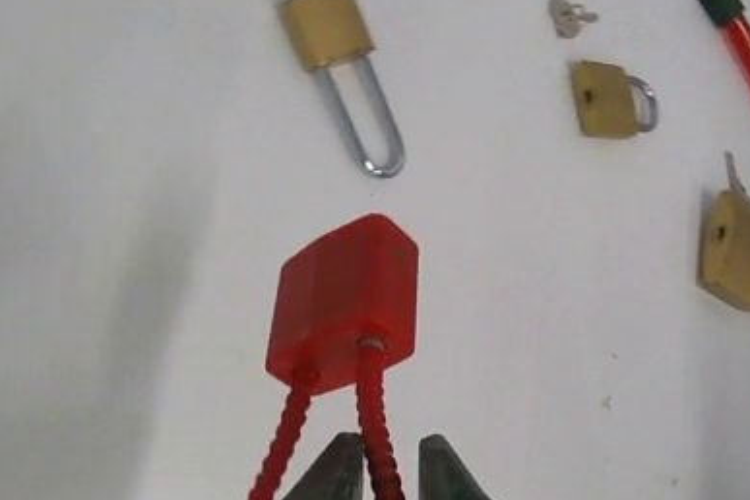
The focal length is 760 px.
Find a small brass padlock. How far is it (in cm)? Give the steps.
Pixel: (605, 88)
Edge pixels: (615, 66), (615, 138)
Size in pixels = 138 - 66 = 72 px
Real size ~ 3.7 cm
Distance from the camera = focal length * real size / size in pixels = 760 * 3.7 / 72 = 39.1 cm
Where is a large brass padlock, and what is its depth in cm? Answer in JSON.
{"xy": [739, 250], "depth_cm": 40.9}
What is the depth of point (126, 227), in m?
0.238
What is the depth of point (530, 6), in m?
0.362
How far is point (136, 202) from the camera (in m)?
0.240
